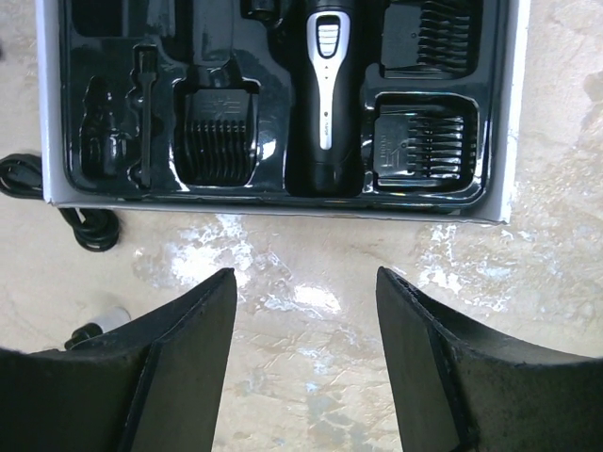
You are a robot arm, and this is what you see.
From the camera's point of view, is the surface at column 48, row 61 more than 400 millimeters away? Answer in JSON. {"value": false}
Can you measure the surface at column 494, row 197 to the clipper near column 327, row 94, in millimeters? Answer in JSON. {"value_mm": 108}
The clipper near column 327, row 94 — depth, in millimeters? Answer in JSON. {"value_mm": 213}
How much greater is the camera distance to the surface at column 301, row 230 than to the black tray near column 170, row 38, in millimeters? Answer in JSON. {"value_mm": 52}
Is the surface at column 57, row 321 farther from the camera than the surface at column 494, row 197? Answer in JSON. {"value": true}
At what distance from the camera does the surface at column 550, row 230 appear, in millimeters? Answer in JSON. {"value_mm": 250}
